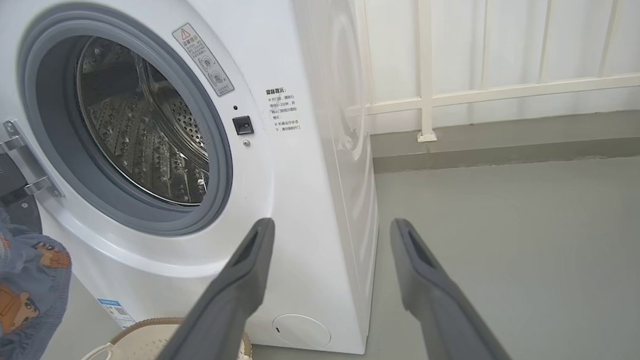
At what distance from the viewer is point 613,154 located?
3.063 ft

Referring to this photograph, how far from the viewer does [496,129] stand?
3.720 feet

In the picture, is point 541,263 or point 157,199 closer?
point 157,199

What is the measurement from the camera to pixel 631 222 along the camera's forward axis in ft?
2.189

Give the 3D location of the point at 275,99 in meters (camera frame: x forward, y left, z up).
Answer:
(0.304, 0.046, 0.083)

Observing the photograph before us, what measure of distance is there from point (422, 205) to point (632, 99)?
35.44 inches

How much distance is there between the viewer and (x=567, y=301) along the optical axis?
538 mm

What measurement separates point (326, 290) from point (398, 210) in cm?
53.4

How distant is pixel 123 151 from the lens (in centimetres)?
58.9

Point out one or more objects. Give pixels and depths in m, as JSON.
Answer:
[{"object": "white railing", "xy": [538, 90], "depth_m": 0.961}]

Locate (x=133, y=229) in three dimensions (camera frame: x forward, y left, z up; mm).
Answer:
(495, 314, -84)

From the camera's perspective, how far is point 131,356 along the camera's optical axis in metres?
0.522

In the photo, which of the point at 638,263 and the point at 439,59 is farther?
the point at 439,59

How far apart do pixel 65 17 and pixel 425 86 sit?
99.6 cm

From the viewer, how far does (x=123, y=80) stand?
62.7 cm

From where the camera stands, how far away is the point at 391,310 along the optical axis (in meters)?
0.600

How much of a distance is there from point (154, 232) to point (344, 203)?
32.4cm

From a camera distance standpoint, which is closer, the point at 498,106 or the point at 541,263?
the point at 541,263
